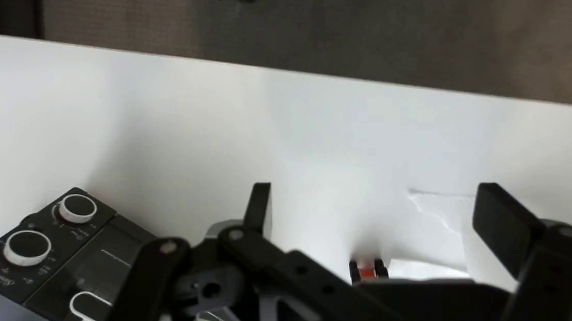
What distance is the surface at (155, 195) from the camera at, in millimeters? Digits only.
586
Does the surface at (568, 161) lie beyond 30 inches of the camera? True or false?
false
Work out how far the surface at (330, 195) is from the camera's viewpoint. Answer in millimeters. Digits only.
568
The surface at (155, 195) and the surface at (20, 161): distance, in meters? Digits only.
0.20
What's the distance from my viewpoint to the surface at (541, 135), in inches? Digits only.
20
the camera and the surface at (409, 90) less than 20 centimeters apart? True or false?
false
